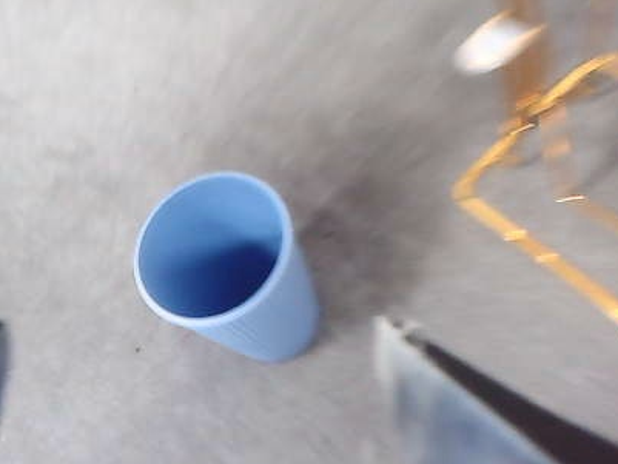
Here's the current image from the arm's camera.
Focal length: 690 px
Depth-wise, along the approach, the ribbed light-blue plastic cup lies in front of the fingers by 10.1 inches.
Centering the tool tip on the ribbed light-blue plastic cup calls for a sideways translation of 0.3 inches right.
